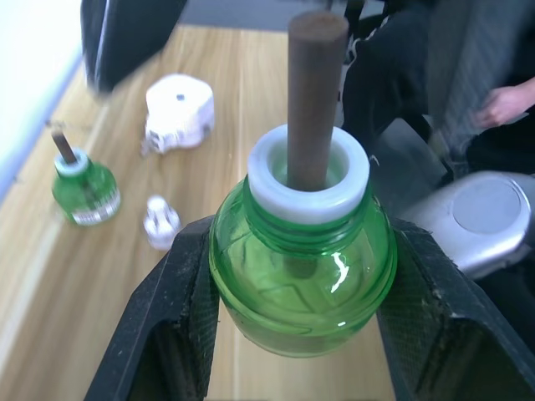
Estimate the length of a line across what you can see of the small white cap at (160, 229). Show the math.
True size ≈ 3.7 cm
Edges: (157, 248), (166, 202)
Size in pixels = √((166 - 157)² + (248 - 202)²) = 47 px
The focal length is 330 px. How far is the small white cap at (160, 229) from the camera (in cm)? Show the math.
Depth = focal length · true size / size in pixels = 330 · 3.7 / 47 = 26.0 cm
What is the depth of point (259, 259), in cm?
6.6
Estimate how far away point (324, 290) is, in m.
0.065
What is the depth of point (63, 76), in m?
0.384
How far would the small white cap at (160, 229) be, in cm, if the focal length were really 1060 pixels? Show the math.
Depth = focal length · true size / size in pixels = 1060 · 3.7 / 47 = 83.4 cm
